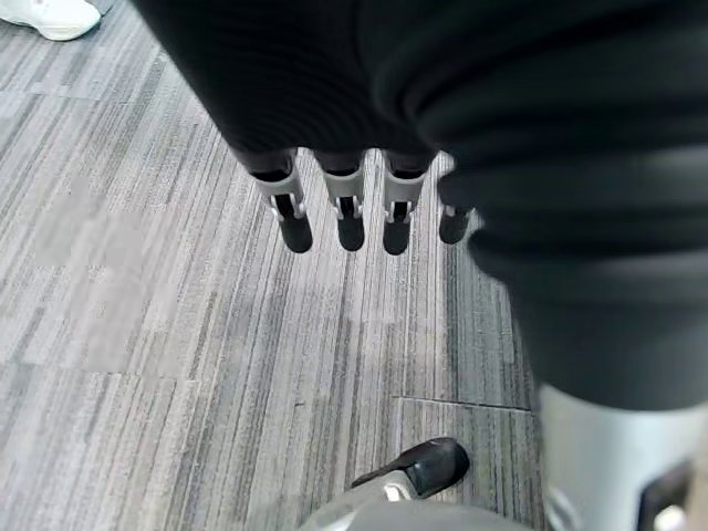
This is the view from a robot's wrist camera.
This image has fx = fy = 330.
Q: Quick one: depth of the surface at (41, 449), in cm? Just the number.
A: 46.7
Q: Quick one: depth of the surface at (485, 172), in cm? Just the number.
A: 6.0
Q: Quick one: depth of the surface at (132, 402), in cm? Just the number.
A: 49.7
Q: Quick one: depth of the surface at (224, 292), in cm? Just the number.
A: 56.6
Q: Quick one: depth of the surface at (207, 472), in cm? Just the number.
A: 47.2
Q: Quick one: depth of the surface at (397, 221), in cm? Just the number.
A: 17.2
